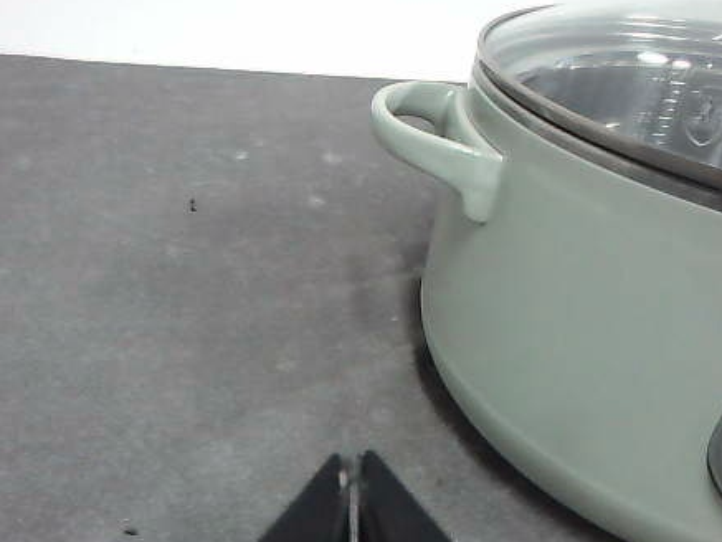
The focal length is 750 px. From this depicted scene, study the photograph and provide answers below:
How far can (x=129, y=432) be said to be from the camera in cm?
29.3

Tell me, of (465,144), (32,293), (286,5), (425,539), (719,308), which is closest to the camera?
(425,539)

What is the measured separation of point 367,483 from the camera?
114 millimetres

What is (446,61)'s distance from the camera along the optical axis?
74.4cm

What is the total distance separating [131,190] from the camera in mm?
476

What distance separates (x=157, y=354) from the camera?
0.336m

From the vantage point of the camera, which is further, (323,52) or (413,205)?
(323,52)

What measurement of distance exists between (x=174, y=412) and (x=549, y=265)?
16.5 cm

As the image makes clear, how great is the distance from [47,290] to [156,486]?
14.6 centimetres

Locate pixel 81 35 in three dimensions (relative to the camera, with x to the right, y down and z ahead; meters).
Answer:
(-0.251, -0.212, 0.687)

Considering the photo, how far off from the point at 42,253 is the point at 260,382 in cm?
15.7

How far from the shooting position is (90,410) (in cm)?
30.2

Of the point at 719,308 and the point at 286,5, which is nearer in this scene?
the point at 719,308

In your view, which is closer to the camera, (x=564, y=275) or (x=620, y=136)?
(x=620, y=136)

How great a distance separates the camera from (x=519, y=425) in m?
0.254

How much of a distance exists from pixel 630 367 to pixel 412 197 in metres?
0.305

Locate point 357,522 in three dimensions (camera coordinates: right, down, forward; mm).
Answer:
(0, 36, 106)

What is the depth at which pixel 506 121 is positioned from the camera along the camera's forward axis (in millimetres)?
239

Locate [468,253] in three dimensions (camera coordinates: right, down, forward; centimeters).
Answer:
(3.8, -0.6, 26.6)

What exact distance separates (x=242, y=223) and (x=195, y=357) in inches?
5.24

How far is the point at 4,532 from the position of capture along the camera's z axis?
248 millimetres

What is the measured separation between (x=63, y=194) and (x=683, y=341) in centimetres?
37.9

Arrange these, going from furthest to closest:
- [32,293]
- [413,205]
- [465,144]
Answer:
[413,205] > [32,293] > [465,144]
